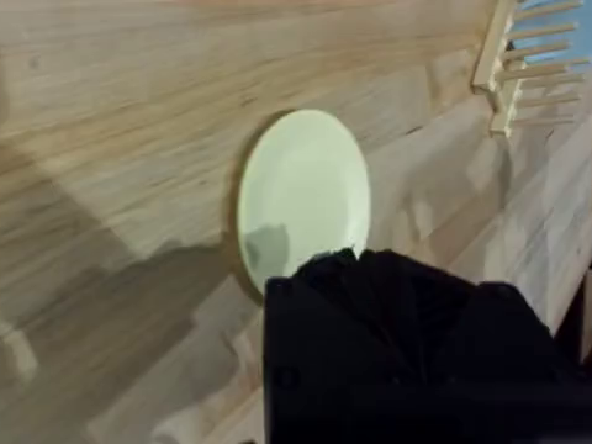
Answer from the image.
Operator: closest to cam between the spot at pixel <26, 257> and the spot at pixel <130, 415>?
1) the spot at pixel <26, 257>
2) the spot at pixel <130, 415>
Robot: 1
Operator: Say the depth of the spot at pixel <324, 125>.
1) 12.1 cm
2) 26.3 cm
3) 57.5 cm
4) 125.7 cm
Robot: 2
Operator: nearer the camera? the spot at pixel <402, 216> or the spot at pixel <202, 218>
1) the spot at pixel <402, 216>
2) the spot at pixel <202, 218>
Robot: 2
Operator: Check whether the distance from the camera to the spot at pixel <405, 184> exceeds 60 cm.
1) Yes
2) No
Robot: 2
Operator: I'd like to know the distance between the spot at pixel <130, 415> and the spot at pixel <324, 125>.
1) 18.1 cm
2) 35.3 cm
3) 9.3 cm
4) 68.7 cm
Robot: 1
Operator: Please tell me the depth of the spot at pixel <112, 180> as seen from the camera.
1) 17.0 cm
2) 12.1 cm
Robot: 1
Operator: Estimate how far the spot at pixel <402, 216> lies from the spot at pixel <26, 257> in the physical scene.
1) 27.0 cm
2) 40.6 cm
Robot: 1
